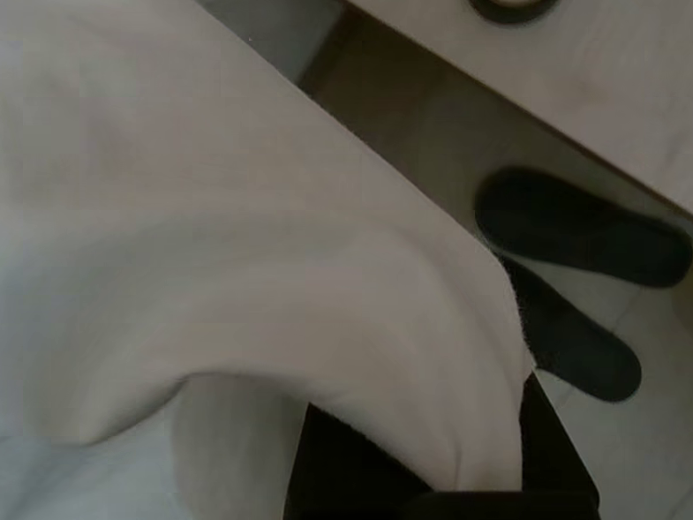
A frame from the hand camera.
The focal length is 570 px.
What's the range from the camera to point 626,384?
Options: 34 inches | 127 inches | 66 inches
34 inches
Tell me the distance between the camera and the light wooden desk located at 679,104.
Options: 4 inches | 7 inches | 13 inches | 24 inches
13 inches
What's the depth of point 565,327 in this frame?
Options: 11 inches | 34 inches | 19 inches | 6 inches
34 inches
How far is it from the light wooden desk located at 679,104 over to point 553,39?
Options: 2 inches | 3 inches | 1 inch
3 inches
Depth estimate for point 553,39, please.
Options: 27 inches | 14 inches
14 inches
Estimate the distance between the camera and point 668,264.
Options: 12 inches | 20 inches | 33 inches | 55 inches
33 inches
